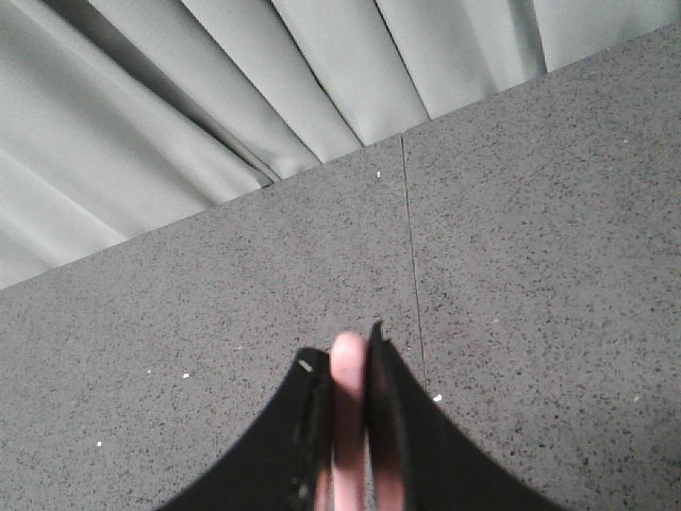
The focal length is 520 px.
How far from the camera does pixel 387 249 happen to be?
0.42 metres

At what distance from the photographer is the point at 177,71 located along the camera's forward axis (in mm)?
454

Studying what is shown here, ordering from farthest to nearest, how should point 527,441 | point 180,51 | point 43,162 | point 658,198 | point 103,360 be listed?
1. point 43,162
2. point 103,360
3. point 180,51
4. point 658,198
5. point 527,441

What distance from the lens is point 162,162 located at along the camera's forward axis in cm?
56.1

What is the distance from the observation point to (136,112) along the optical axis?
0.52m

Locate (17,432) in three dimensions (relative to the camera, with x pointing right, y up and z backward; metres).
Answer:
(-0.301, -0.179, -0.498)

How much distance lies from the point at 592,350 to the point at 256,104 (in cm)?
34.6

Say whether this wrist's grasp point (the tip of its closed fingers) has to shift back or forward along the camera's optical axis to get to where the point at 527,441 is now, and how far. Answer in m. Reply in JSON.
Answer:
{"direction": "forward", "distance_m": 0.168}

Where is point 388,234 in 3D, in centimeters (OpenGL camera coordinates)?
(4.3, 0.7, -43.3)

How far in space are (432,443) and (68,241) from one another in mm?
665

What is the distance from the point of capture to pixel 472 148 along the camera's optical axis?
45.1 centimetres

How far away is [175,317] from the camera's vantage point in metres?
0.50

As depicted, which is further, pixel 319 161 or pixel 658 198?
pixel 319 161

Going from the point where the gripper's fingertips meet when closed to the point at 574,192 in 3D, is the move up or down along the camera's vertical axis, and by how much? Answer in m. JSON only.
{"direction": "up", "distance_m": 0.068}

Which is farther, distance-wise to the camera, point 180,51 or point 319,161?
point 319,161

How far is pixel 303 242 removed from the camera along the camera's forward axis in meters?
0.48

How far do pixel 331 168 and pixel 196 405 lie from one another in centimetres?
25.6

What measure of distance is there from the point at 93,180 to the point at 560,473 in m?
0.51

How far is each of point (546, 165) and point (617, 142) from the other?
5.0 cm

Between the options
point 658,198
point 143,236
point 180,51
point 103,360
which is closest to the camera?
point 658,198

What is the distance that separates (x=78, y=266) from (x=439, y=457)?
26.26 inches

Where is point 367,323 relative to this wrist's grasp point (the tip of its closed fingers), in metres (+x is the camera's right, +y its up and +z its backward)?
(0.020, -0.027, -0.268)

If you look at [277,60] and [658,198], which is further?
[277,60]

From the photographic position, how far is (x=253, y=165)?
54.8 cm

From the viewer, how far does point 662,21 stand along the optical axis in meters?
0.43

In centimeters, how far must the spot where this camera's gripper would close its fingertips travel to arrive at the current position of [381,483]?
2.6

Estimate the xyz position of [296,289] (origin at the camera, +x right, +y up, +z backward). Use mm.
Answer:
(-34, -39, -444)
